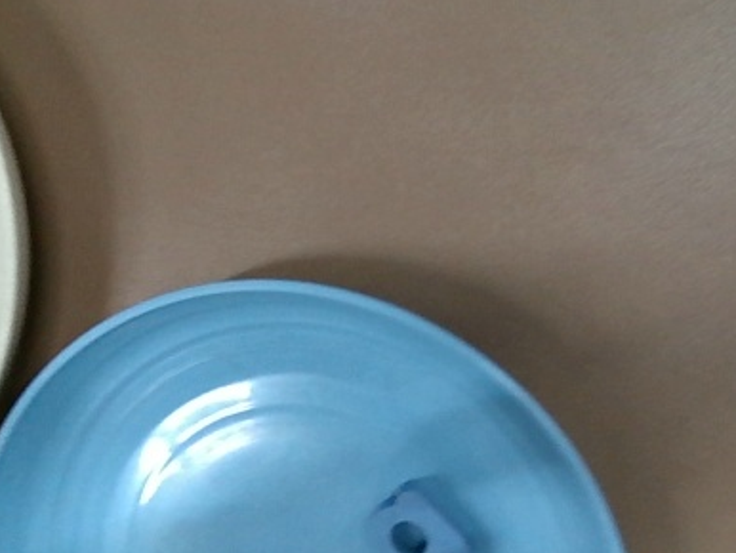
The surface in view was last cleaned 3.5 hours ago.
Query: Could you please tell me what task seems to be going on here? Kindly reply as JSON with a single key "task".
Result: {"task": "unclear, possibly placing a small object on a plate or picking it up from one"}
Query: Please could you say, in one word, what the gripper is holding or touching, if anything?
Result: Nothing
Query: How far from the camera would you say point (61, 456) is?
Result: ~231 millimetres
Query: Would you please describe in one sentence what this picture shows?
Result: A shiny blue plate with a small bluish-purple piece that has a hole in it sits on a brown surface, with the pale curved edge of another item at the left.
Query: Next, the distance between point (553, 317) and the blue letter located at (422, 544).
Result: ~77 millimetres
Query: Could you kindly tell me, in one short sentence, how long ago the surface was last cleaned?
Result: The surface was last cleaned 3.5 hours ago.
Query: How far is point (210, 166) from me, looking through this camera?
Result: ~227 millimetres
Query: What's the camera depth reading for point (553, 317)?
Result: ~206 millimetres
